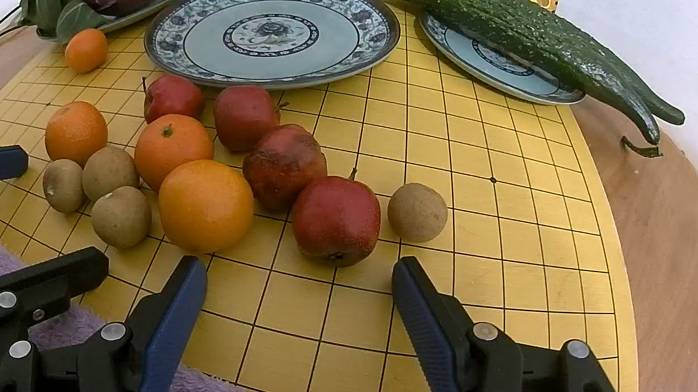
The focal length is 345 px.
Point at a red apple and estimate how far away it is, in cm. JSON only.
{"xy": [335, 219], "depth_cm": 10.8}
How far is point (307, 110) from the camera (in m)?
0.184
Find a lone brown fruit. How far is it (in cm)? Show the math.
Pixel: (416, 211)
Edge pixels: (395, 234), (437, 192)
Apparent size = √((437 − 395)² + (234 − 192)²) = 59 px
Actual size ≈ 2.2 cm
Distance from the camera = focal length × actual size / apparent size = 345 × 2.2 / 59 = 12.9 cm
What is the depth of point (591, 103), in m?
0.213
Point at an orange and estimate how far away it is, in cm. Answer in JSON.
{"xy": [205, 206], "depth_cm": 11.2}
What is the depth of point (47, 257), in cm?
12.3
